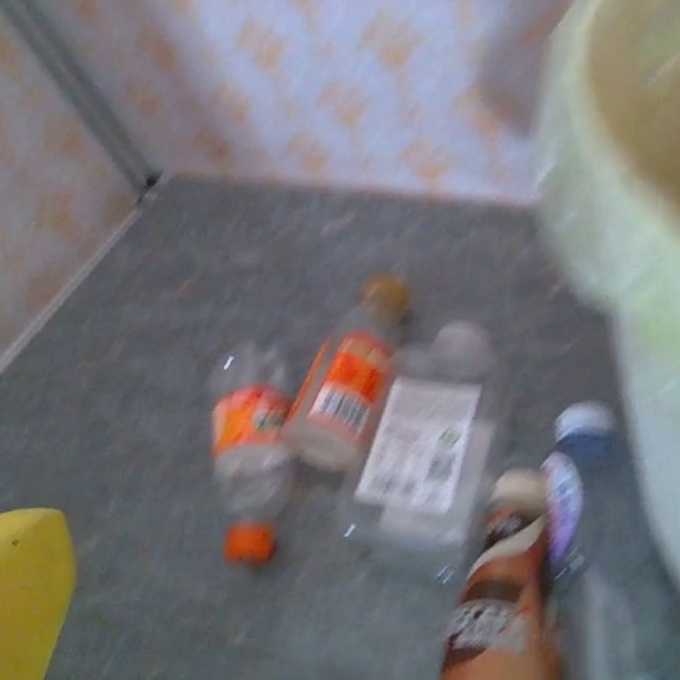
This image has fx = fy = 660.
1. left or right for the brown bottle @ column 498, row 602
Right.
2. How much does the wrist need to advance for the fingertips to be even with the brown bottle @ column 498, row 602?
6.4 inches.
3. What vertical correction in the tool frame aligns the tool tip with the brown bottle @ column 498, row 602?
Down: 8.5 inches.
